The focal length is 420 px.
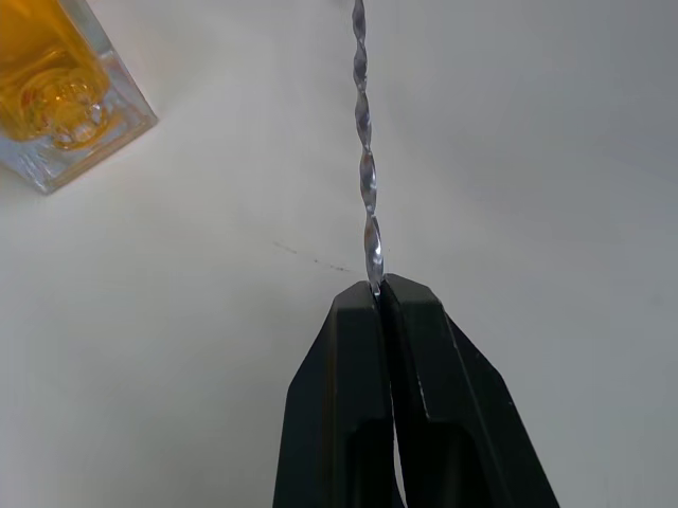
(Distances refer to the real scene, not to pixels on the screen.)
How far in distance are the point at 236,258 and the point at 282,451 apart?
0.101 m

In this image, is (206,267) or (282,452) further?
(206,267)

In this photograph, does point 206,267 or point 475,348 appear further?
point 206,267

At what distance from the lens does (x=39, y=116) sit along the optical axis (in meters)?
0.142

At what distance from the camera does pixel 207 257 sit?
15.2 cm

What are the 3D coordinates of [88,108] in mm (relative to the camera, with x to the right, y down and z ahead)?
(-93, -53, 153)

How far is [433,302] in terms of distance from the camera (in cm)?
7.5

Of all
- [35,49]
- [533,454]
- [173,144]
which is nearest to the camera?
[533,454]

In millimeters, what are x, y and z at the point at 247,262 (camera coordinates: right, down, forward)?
(-33, 4, 149)

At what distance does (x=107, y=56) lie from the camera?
0.153 metres

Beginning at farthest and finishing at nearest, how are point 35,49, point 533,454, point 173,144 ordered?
point 173,144 → point 35,49 → point 533,454

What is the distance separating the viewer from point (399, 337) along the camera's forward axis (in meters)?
0.070

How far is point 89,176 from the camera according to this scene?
0.173 meters

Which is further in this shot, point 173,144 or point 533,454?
point 173,144

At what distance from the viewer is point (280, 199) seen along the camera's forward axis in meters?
0.161

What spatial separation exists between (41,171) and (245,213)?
79 mm

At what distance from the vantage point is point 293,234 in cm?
15.3

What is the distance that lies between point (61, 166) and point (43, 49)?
44 mm

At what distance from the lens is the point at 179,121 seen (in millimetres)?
182

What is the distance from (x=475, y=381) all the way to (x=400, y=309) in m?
0.017

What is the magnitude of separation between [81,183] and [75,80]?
0.044m

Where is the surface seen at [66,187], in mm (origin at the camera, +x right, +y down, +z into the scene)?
(-114, -26, 171)
